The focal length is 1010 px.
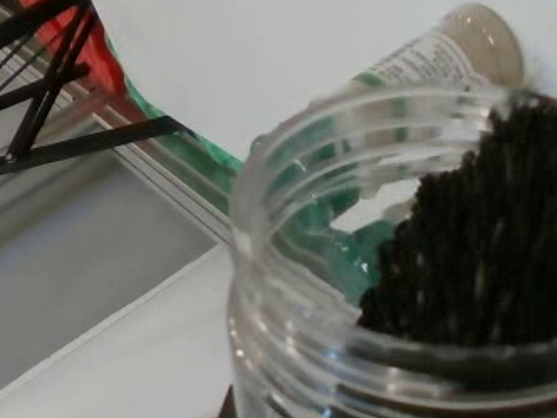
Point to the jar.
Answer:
(463, 336)

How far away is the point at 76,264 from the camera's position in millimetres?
1099

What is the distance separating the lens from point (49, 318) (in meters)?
1.036

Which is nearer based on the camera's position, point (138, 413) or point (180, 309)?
point (138, 413)

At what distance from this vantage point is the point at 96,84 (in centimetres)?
123.5

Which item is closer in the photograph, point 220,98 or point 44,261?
point 220,98

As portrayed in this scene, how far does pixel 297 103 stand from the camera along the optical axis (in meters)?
0.600

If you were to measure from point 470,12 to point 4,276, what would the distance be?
32.89 inches

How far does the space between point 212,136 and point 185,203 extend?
0.869 feet

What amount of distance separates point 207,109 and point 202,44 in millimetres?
79

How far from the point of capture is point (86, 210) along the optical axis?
1.178m

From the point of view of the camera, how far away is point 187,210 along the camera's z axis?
1.049m

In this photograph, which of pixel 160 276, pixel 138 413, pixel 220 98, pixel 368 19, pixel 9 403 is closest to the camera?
pixel 368 19

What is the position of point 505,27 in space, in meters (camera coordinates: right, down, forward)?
(0.084, -0.067, 0.389)

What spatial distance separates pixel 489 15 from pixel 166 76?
433mm

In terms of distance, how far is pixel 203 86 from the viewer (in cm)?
72.5

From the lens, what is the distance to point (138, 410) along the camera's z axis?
889mm

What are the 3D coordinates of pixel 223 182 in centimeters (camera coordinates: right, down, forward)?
(-5.3, -2.6, 98.9)
